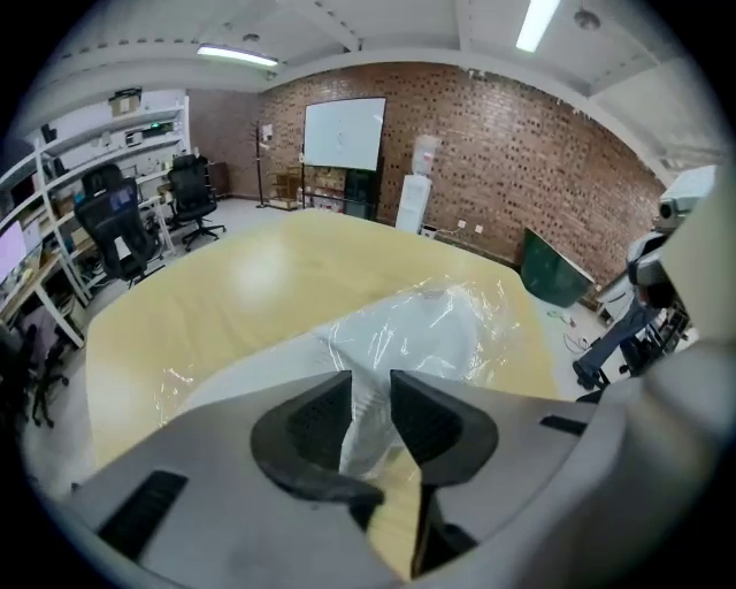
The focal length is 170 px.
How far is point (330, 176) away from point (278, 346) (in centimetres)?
261.0

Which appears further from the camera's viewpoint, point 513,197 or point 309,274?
point 513,197

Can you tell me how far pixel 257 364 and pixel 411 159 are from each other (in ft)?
8.703

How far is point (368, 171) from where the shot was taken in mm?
1921

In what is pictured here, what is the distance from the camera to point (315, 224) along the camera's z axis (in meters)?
0.371

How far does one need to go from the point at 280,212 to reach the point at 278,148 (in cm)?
125.4

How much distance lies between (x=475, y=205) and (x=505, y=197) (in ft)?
1.355

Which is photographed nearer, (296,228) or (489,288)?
(489,288)

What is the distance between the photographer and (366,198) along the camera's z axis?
213.1 cm

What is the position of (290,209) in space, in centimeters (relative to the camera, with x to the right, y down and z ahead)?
(-140.7, -143.7, 277.7)

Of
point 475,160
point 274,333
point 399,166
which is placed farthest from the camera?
point 399,166

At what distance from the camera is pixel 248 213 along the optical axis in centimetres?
261.8

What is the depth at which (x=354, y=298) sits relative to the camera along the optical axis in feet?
0.658

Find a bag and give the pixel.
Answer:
(366, 397)

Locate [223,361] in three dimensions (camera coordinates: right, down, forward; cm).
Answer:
(-12.4, 6.1, 11.6)

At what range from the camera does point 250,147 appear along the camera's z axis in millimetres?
2611

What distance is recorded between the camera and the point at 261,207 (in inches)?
114.28

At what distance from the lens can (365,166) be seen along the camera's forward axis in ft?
6.020
